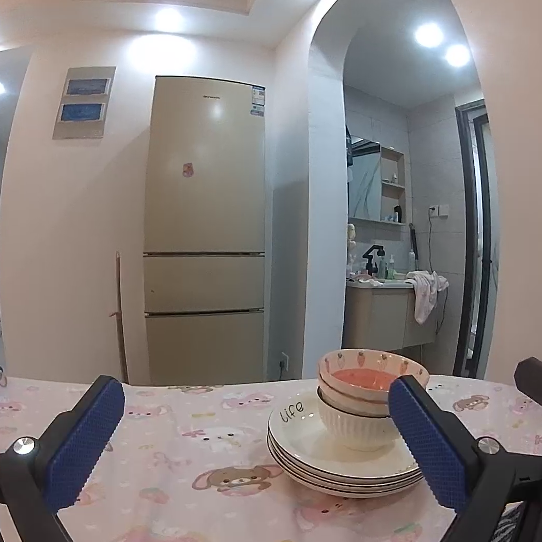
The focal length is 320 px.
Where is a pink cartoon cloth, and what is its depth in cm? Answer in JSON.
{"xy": [184, 515], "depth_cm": 22.5}
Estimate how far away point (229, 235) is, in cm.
132.7
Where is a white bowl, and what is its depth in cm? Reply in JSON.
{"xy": [365, 434], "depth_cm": 26.9}
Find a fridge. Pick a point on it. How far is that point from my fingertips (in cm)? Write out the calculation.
Where the fingertips would meet: at (256, 367), depth ≈ 13.1 cm
Fridge: at (204, 259), depth ≈ 130.2 cm
Forward = object depth − fingertip depth = 130.2 − 13.1 = 117.1 cm
Right of the fingertips ≈ -21.7 cm
Down from the fingertips ≈ -14.0 cm
Straight-line distance = √(forward² + right² + down²) = √(117.1² + (-21.7)² + (-14.0)²) = 119.9 cm
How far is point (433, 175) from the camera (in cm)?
207.6
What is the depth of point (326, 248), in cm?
157.5
